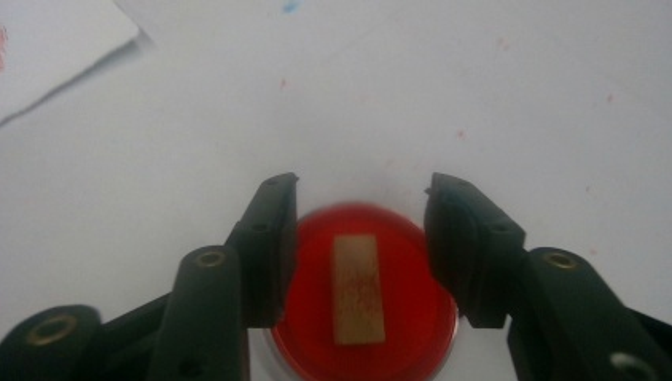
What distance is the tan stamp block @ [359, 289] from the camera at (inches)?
That's 4.5 inches.

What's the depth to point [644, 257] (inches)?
Roughly 6.9 inches.

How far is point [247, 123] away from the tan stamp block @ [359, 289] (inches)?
They're about 4.2 inches apart.

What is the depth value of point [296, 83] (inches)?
I'd say 7.5 inches.

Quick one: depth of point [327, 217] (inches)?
Maybe 5.8 inches.

